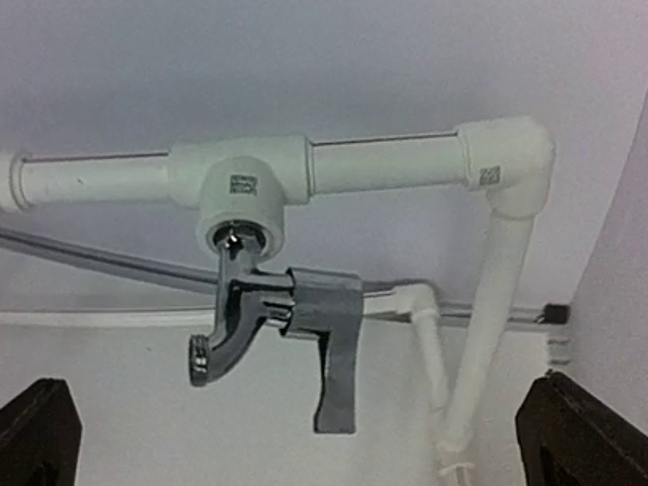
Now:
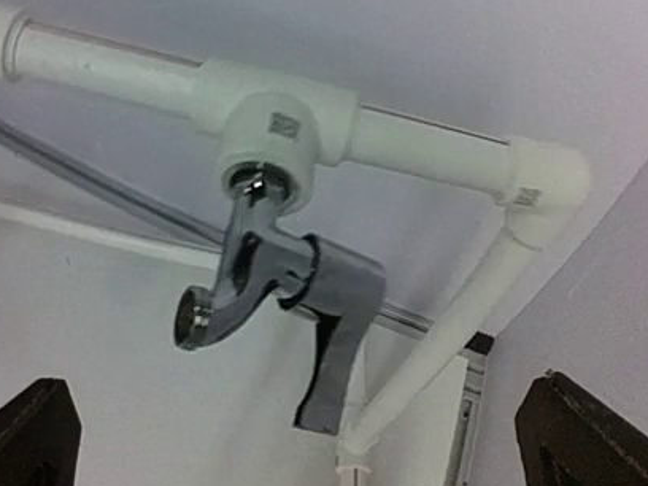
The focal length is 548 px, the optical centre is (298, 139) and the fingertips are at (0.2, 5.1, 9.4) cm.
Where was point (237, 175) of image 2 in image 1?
[217, 235]
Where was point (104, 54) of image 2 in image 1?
[91, 167]
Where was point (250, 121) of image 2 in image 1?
[215, 188]
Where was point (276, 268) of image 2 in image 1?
[260, 304]
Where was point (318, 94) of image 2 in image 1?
[271, 147]
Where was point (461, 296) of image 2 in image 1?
[481, 281]
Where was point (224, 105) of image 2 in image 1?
[196, 180]
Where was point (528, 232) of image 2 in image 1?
[509, 206]
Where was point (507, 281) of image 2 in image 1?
[518, 256]
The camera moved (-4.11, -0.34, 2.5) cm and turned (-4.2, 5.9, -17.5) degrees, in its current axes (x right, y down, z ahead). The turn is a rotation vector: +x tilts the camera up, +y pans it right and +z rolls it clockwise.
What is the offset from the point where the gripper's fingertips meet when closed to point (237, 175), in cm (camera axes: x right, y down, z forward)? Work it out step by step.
Same point in image 1: (217, 235)
Lens distortion: small
Corrected for the turn = (217, 235) rotated by (4.2, -5.9, 17.5) degrees = (140, 159)
Shift in x = 140 - 237 = -97 px
Pixels from centre = 140 - 298 = -158 px
Depth = (focal length × move right - pixels from centre × move ahead) / shift = (548 × (-4.11) - (-158) × 2.5) / (-97) = (-2252.28 - (-395)) / (-97) = -1857.28 / (-97) = 19.1 cm
Right of the camera = (x - centre x) × depth / focal length = (237 - 298) × 19.1 / 548 = -2.1 cm
Down from the camera = (y - centre y) × depth / focal length = (175 - 139) × 19.1 / 548 = 1.3 cm
From the fingertips = (right, down, depth) - fingertips = (-2.1, 1.3, 19.1) - (0.2, 5.1, 9.4) = (-2.3, -3.8, 9.7) cm
Would the fingertips close on that exact spot? no
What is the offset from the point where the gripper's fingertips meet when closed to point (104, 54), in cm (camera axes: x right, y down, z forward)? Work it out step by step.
Same point in image 1: (91, 167)
Lens distortion: small
Corrected for the turn = (91, 167) rotated by (4.2, -5.9, 17.5) degrees = (31, 52)
Shift in x = 31 - 104 = -73 px
Pixels from centre = 31 - 298 = -267 px
Depth = (focal length × move right - pixels from centre × move ahead) / shift = (548 × (-4.11) - (-267) × 2.5) / (-73) = (-2252.28 - (-667.5)) / (-73) = -1584.78 / (-73) = 21.7 cm
Right of the camera ≈ -8.1 cm
Down from the camera ≈ -3.5 cm
From the fingertips = (right, down, depth) - fingertips = (-8.1, -3.5, 21.7) - (0.2, 5.1, 9.4) = (-8.3, -8.6, 12.3) cm
Would the fingertips close on that exact spot? no
